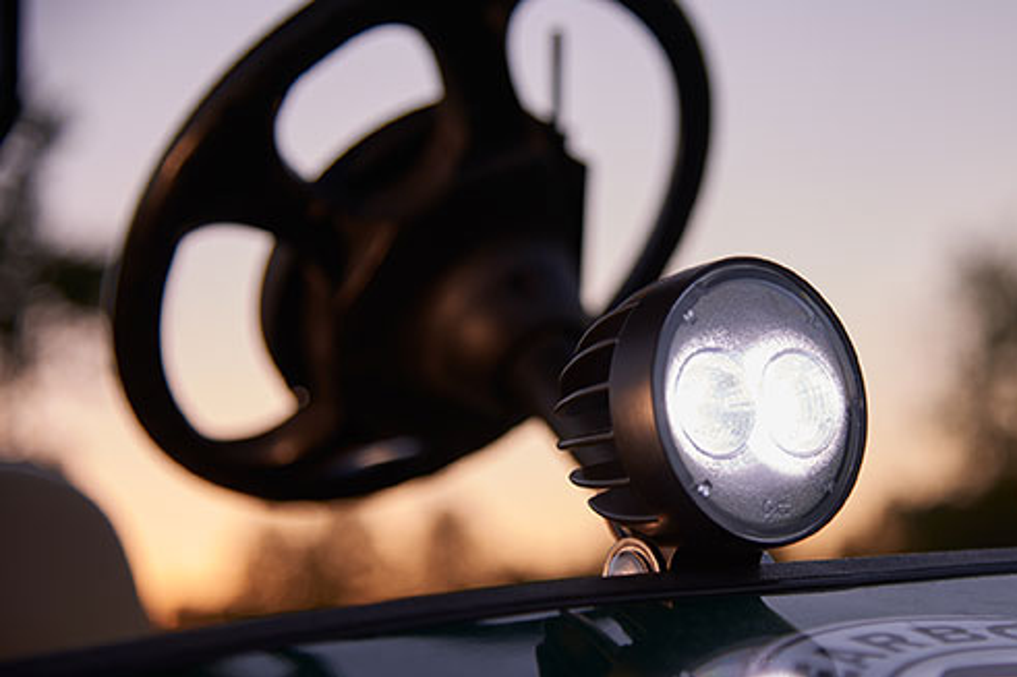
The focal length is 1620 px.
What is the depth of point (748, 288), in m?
0.511
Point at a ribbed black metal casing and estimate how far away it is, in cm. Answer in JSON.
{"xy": [643, 433], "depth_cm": 49.1}
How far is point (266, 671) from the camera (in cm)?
41.2
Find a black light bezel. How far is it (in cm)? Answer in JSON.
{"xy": [653, 425], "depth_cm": 48.7}
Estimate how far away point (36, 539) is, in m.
0.676
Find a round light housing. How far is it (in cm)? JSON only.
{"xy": [717, 408], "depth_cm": 50.3}
